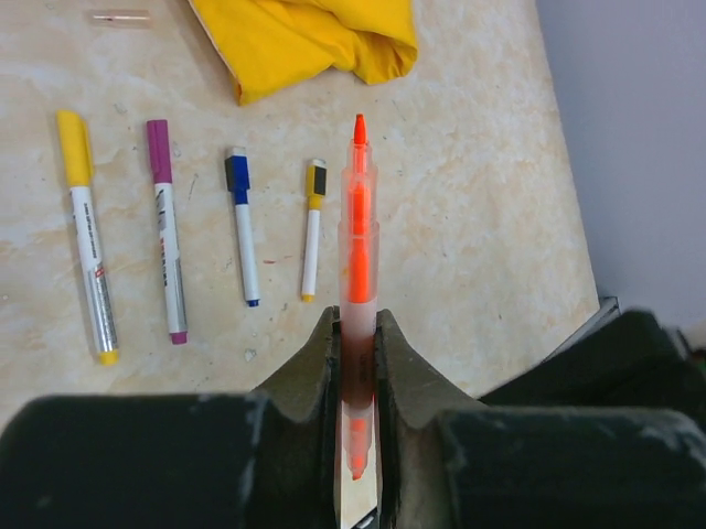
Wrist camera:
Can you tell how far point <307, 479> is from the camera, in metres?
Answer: 0.059 metres
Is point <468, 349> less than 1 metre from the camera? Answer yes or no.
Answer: yes
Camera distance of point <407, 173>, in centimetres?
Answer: 42.2 centimetres
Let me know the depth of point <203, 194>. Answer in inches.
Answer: 11.3 inches
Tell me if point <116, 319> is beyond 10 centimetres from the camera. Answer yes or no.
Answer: yes
